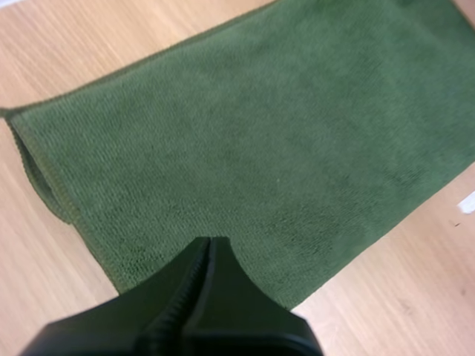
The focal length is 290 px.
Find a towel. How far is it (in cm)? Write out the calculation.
Pixel: (260, 141)
Endpoints: (220, 27), (324, 282)
Size in the image = √((324 − 220)² + (282 − 27)²) = 275 px
Actual size ≈ 19.4 cm
Depth = focal length × actual size / size in the image = 290 × 19.4 / 275 = 20.5 cm
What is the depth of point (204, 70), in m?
0.201
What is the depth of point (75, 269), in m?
0.172
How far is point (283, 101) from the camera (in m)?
0.207
